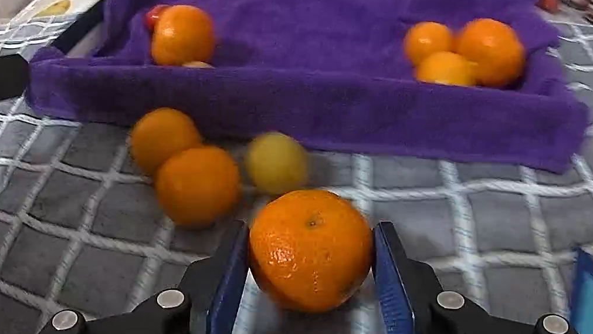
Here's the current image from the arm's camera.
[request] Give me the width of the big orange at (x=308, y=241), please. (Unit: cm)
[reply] roughly 4 cm
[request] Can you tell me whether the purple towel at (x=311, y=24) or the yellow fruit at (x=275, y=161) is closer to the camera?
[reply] the yellow fruit
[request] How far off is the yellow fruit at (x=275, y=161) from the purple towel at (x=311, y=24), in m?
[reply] roughly 0.14 m
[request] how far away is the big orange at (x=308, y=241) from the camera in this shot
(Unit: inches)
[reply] roughly 4 in
